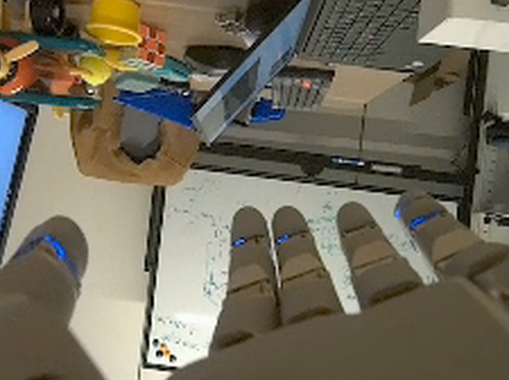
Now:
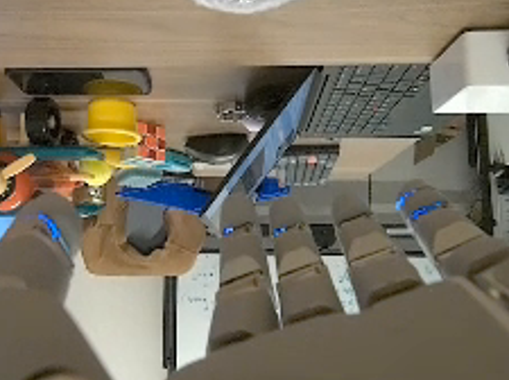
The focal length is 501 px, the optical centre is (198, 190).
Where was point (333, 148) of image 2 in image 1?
[328, 73]
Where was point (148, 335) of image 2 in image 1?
[130, 236]
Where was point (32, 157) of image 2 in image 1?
[35, 44]
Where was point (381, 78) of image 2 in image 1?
[377, 5]
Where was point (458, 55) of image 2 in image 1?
out of view
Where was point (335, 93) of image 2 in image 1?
[333, 16]
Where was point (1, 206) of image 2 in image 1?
[2, 89]
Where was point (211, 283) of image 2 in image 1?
[198, 197]
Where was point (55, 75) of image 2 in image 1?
out of view
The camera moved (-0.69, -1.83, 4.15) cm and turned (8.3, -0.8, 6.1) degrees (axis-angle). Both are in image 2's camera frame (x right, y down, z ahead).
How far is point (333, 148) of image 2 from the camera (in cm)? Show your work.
In image 1: (328, 73)
Lens distortion: small, but non-square pixels can throw off triangulation
Depth ≈ 92.0 cm
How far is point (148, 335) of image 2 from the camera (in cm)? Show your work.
In image 1: (130, 236)
Lens distortion: small, but non-square pixels can throw off triangulation
Depth ≈ 206.6 cm
